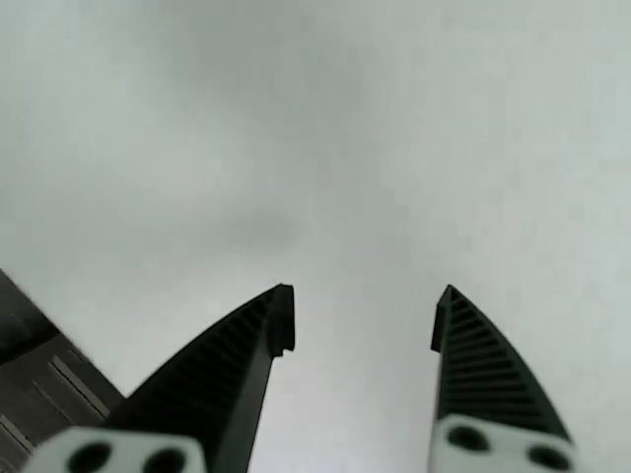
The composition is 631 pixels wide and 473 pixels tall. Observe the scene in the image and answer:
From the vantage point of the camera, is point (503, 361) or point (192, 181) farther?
point (192, 181)

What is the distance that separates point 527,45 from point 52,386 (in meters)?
1.193

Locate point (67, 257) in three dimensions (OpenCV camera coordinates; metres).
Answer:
(-0.112, 0.009, 0.203)

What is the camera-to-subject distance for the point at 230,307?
0.196 meters

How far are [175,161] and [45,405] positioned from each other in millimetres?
1120

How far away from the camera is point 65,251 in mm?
203

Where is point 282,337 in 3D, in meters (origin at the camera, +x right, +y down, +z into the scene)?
(-0.009, 0.028, 0.123)

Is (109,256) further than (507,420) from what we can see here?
Yes

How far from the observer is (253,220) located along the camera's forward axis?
188 millimetres

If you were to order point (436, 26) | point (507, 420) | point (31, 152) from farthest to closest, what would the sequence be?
point (31, 152), point (436, 26), point (507, 420)

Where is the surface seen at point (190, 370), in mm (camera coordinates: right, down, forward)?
(-26, 28, 95)

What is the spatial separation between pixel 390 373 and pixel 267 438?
0.065 m

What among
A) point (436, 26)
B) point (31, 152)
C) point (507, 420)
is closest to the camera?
point (507, 420)

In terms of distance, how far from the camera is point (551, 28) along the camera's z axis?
0.161 m

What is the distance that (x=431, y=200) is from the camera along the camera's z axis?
177mm

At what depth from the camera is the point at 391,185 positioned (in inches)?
7.00

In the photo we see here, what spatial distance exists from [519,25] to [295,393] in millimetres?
172

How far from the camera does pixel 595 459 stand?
0.601 feet

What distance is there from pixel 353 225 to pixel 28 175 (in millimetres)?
147

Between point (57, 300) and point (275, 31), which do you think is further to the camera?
point (57, 300)

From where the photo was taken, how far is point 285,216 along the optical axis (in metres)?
0.186

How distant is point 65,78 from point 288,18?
9.9 cm

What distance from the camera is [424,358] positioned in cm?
18.7
